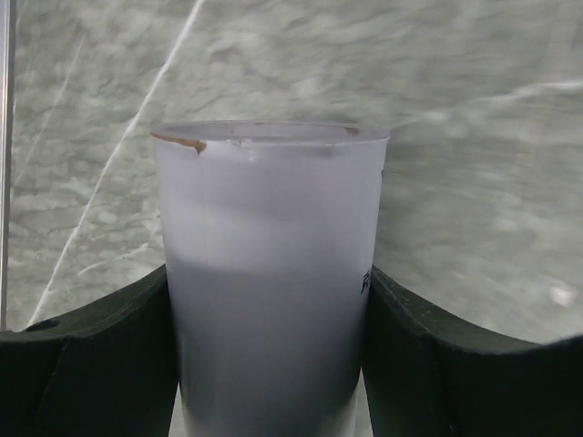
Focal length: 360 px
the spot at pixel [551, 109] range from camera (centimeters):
19
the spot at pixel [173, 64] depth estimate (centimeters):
18
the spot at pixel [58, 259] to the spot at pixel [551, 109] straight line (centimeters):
28
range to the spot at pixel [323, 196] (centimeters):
9
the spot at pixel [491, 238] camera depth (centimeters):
20
